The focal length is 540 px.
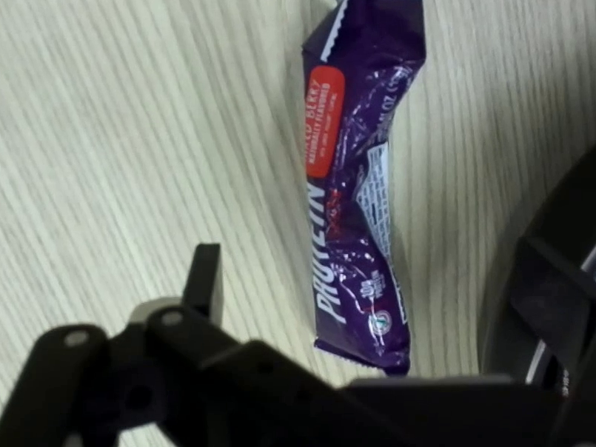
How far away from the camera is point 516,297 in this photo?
0.539 ft

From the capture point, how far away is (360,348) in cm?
20.7

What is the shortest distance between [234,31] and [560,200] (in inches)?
5.21

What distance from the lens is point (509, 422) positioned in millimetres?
92

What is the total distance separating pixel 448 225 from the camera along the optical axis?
0.742 ft

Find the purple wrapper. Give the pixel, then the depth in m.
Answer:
[355,185], 0.184 m

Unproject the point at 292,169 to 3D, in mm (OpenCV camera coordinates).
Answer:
(-2, -21, 209)

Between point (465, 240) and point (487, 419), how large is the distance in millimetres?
145

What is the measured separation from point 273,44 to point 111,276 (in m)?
0.111

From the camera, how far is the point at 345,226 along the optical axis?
186 mm

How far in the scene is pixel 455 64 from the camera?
0.201 m

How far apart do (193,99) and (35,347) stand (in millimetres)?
114

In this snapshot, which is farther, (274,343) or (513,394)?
(274,343)

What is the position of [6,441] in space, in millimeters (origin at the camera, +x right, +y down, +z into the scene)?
(-45, 34, 82)

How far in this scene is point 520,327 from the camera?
0.193 metres

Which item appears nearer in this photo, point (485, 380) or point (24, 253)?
point (485, 380)

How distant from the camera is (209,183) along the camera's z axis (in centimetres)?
20.7

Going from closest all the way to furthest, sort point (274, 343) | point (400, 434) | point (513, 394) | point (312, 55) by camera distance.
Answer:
point (400, 434) → point (513, 394) → point (312, 55) → point (274, 343)
